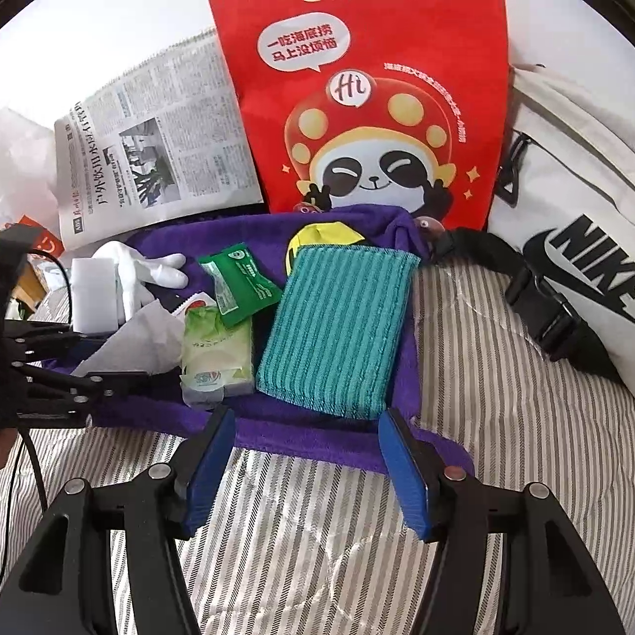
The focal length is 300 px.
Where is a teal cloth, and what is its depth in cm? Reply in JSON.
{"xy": [336, 325], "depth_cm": 18.7}
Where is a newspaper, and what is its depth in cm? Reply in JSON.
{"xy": [158, 153], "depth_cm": 25.4}
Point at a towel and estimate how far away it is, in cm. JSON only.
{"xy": [301, 439], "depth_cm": 16.2}
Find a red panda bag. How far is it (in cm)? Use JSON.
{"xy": [370, 109], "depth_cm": 18.8}
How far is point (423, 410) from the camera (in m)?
0.192
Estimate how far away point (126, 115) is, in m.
0.217
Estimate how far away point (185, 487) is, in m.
0.069
